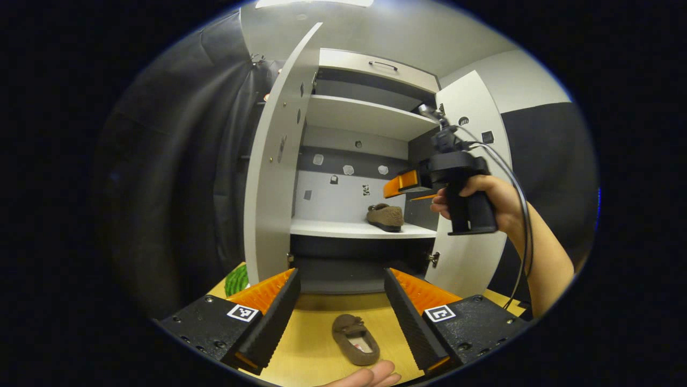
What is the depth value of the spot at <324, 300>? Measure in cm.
Around 50.8 cm

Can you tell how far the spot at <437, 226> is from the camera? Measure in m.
Around 0.506 m

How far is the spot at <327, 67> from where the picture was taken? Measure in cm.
Around 43.2 cm

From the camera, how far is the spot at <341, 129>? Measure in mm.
Around 677 mm

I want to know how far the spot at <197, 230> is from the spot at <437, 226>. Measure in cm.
Around 88.2 cm

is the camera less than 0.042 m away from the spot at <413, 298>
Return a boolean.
False

